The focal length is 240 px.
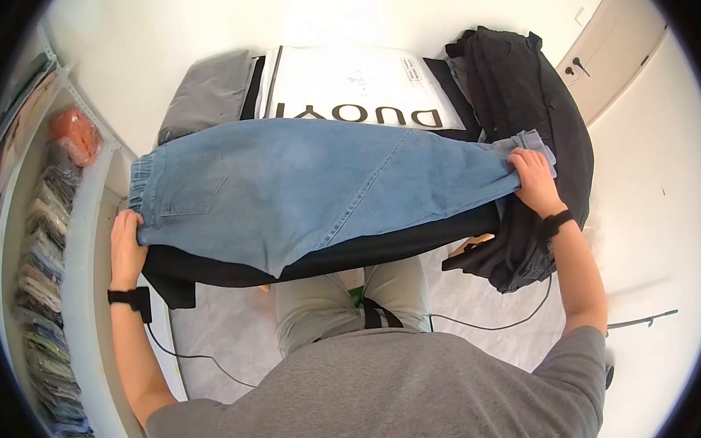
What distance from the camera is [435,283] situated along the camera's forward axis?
3.775 ft

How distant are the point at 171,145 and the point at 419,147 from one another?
504 mm

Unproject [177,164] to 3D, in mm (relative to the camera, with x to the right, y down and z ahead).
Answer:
(-336, -106, 377)

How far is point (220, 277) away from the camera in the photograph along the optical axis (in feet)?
1.587

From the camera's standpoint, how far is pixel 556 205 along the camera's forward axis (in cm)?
31.4

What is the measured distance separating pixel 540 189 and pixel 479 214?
151 mm

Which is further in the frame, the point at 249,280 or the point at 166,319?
the point at 166,319

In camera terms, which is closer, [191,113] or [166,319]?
[191,113]

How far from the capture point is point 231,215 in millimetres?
355

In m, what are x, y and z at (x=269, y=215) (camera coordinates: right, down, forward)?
(-0.123, -0.005, 0.359)

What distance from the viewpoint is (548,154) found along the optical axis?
0.373 meters

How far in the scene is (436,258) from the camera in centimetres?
119.6

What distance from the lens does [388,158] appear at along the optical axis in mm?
430

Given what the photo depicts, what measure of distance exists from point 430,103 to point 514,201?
0.305m

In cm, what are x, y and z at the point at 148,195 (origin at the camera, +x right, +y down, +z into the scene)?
(-37.5, -4.4, 33.4)

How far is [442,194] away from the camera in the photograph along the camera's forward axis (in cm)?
43.2

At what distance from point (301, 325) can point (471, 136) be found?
604 mm

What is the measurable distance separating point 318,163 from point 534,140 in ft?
1.462

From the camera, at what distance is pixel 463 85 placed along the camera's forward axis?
0.585 meters

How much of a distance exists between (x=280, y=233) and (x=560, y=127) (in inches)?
26.88
